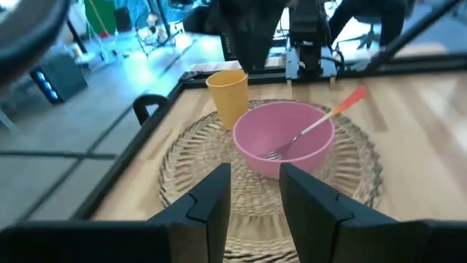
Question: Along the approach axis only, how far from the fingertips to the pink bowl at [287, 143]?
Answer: Around 294 millimetres.

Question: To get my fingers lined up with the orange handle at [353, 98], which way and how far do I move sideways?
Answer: Right: 170 millimetres.

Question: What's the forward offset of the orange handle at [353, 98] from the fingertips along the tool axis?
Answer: Around 260 millimetres.

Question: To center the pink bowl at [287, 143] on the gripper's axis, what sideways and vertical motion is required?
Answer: Right: 81 millimetres, down: 105 millimetres.

